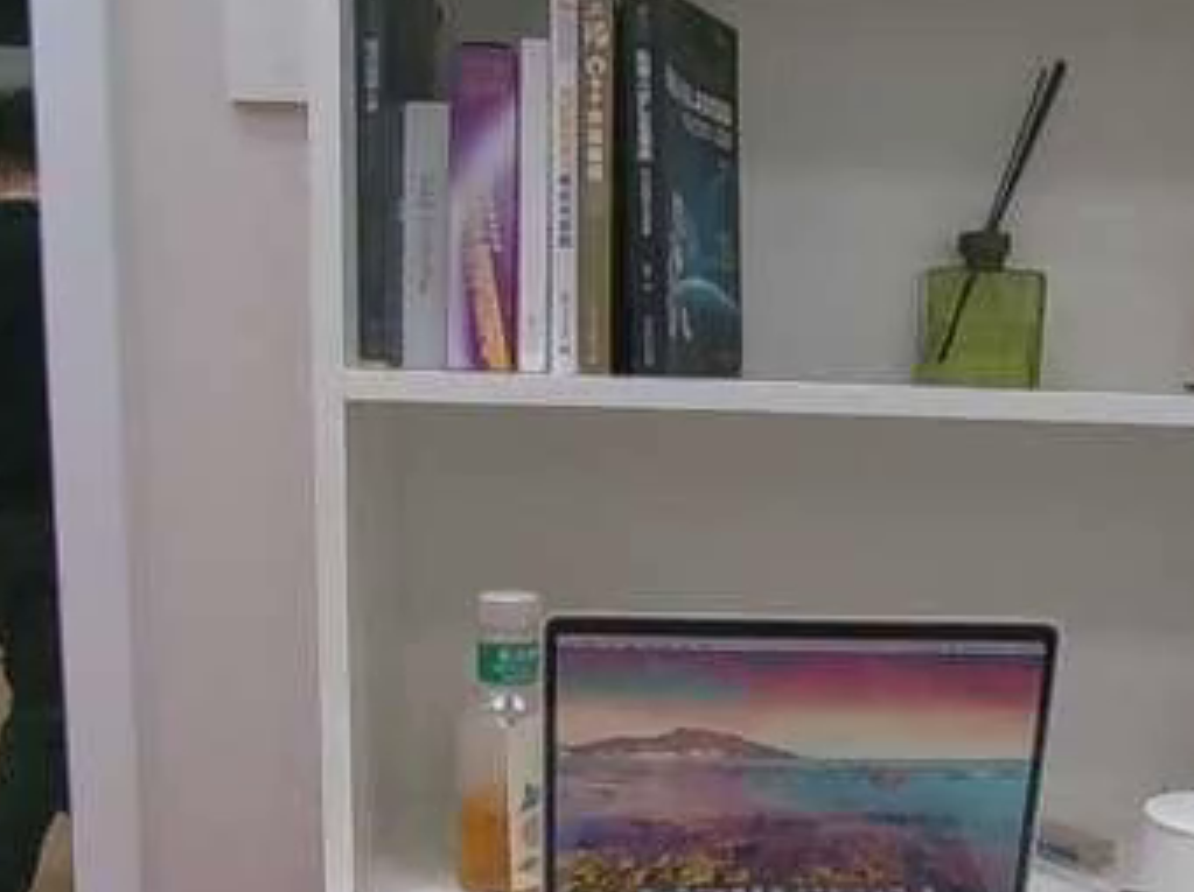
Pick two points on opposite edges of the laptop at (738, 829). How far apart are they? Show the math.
True size ≈ 29.5 cm
Edges: (547, 829), (1034, 829)
Size in pixels = 1034 − 547 = 487 px
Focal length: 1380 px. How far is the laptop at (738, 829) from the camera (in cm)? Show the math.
Distance = focal length × true size / size in pixels = 1380 × 29.5 / 487 = 83.6 cm
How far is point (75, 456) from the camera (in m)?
1.036
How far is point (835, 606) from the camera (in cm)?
111.8
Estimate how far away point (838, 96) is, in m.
1.048
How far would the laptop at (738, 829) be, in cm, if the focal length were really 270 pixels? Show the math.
Distance = focal length × true size / size in pixels = 270 × 29.5 / 487 = 16.4 cm
